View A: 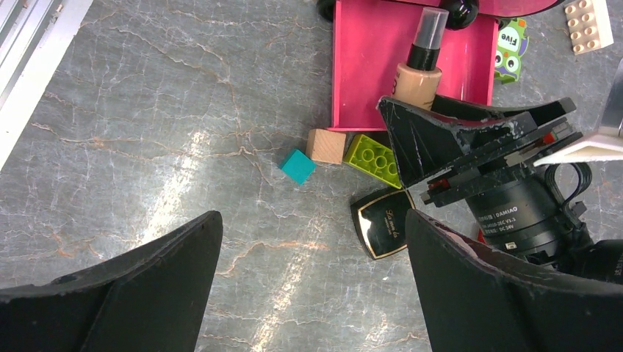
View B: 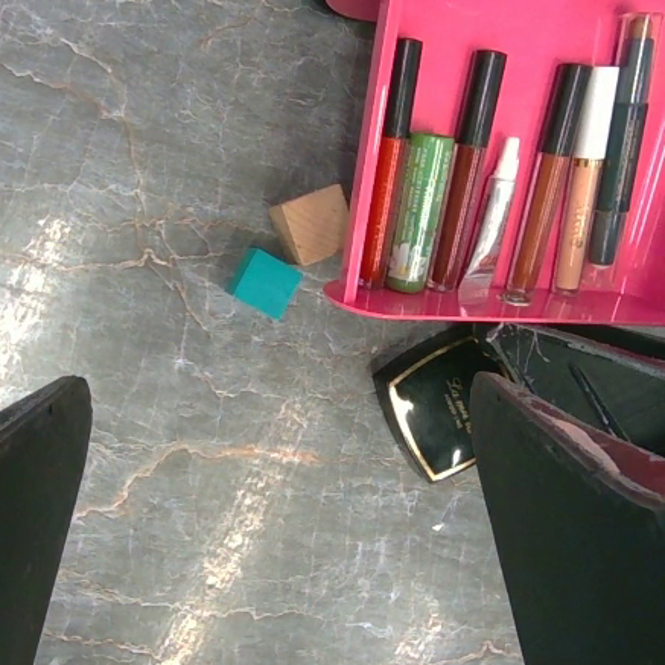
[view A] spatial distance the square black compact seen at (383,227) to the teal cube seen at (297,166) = 11.3 cm
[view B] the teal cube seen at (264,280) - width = 2.9 cm
